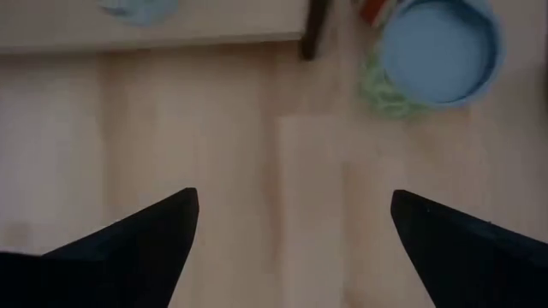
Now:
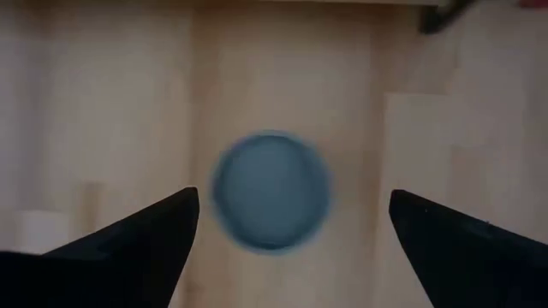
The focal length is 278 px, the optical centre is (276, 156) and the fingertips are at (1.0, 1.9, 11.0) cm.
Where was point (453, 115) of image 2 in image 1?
[338, 131]
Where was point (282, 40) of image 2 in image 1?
[183, 80]
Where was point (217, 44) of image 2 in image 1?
[124, 89]
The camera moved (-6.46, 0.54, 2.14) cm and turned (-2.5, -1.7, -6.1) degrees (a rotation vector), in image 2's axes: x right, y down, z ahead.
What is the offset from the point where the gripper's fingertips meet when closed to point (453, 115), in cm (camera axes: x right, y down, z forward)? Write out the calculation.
Match in image 1: (338, 131)
Lens distortion: small
With the camera's turn undone = (338, 131) rotated by (2.5, 1.7, 6.1) degrees = (350, 126)
Shift in x = 350 − 453 = -103 px
Pixels from centre = 350 − 276 = 74 px
Depth = (focal length × move right − pixels from centre × move ahead) / shift = (278 × (-6.46) − 74 × 2.14) / (-103) = (-1795.88 − 158.36) / (-103) = -1954.24 / (-103) = 19.0 cm
Right of the camera ≈ 12.3 cm
Down from the camera ≈ -2.8 cm
From the fingertips = (right, down, depth) − fingertips = (12.3, -2.8, 19.0) − (1.0, 1.9, 11.0) = (11.3, -4.7, 8.0) cm
Between the fingers? no
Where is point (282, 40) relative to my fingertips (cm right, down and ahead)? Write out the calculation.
Match in image 1: (183, 80)
Lens distortion: small
With the camera's turn undone = (183, 80) rotated by (2.5, 1.7, 6.1) degrees = (200, 58)
Shift in x = 200 − 282 = -82 px
Pixels from centre = 200 − 276 = -76 px
Depth = (focal length × move right − pixels from centre × move ahead) / shift = (278 × (-6.46) − (-76) × 2.14) / (-82) = (-1795.88 − (-162.64)) / (-82) = -1633.24 / (-82) = 19.9 cm
Right of the camera = (x − centre x) × depth / focal length = (282 − 276) × 19.9 / 278 = 0.4 cm
Down from the camera = (y − centre y) × depth / focal length = (40 − 156) × 19.9 / 278 = -8.3 cm
From the fingertips = (right, down, depth) − fingertips = (0.4, -8.3, 19.9) − (1.0, 1.9, 11.0) = (-0.6, -10.2, 8.9) cm
Between the fingers? no
